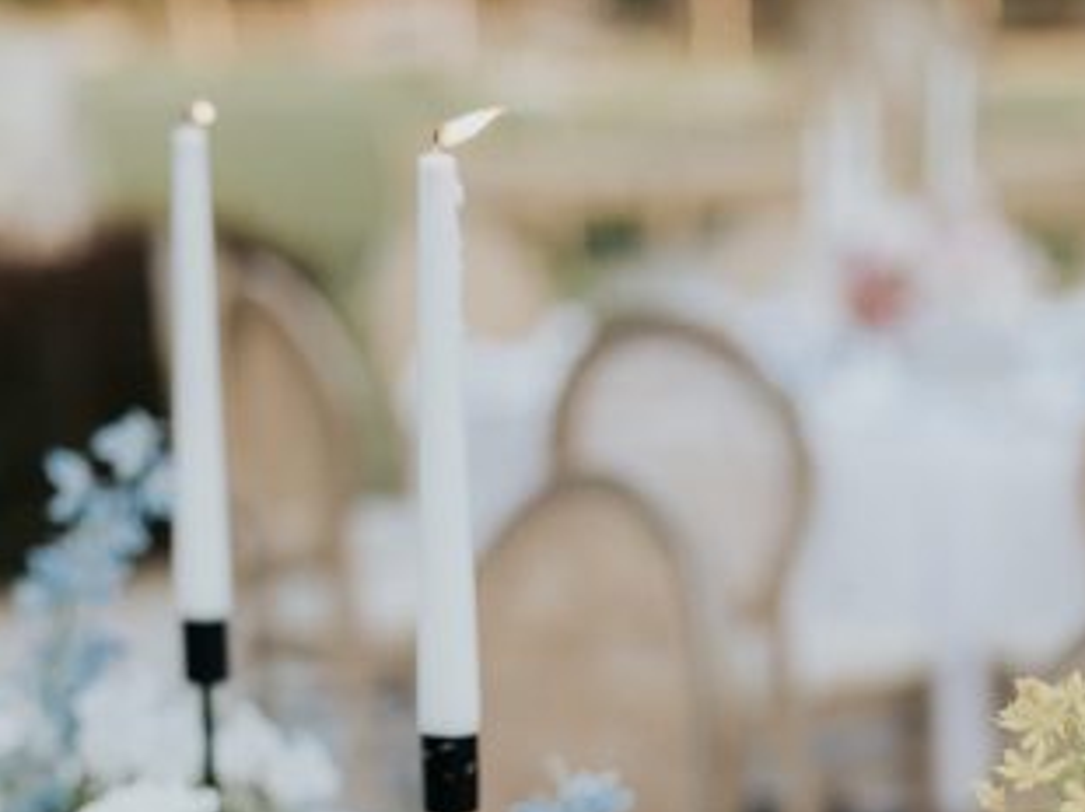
**Estimate the physical length of the white taper candle near 446,456 from the picture.
A. 0.22 m
B. 0.12 m**
A

